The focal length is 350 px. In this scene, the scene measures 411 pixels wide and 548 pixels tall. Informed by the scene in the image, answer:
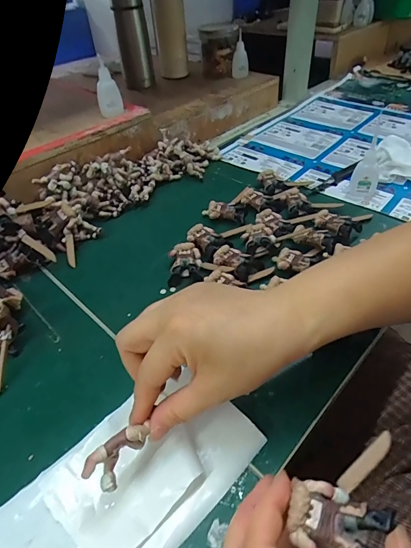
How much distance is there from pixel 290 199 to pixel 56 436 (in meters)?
0.382

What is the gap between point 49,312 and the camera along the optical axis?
1.247ft

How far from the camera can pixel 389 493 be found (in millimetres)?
353

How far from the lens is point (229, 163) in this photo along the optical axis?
0.594m

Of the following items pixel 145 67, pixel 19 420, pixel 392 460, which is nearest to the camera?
pixel 19 420

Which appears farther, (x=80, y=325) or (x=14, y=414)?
(x=80, y=325)

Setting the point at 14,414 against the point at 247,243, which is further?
the point at 247,243

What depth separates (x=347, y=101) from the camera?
0.766 meters

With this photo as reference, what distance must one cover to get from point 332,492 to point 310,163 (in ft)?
1.626

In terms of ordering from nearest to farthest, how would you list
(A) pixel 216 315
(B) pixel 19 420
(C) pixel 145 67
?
1. (A) pixel 216 315
2. (B) pixel 19 420
3. (C) pixel 145 67

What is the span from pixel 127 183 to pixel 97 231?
96 mm

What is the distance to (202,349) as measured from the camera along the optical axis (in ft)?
0.709

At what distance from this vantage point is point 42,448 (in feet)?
0.920

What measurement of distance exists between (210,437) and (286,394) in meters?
0.070

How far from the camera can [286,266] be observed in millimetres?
386

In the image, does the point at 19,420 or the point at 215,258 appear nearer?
the point at 19,420

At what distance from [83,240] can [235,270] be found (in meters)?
0.209

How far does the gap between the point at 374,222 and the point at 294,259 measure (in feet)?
0.474

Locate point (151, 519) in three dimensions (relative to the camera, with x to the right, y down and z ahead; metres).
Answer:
(-0.035, 0.161, 0.239)

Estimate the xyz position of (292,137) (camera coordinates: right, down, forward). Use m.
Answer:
(0.166, -0.260, 0.658)

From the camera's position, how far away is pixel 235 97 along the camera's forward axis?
669 millimetres

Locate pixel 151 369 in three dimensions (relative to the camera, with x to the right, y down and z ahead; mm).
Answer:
(-34, 60, 227)

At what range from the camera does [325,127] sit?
0.676 m
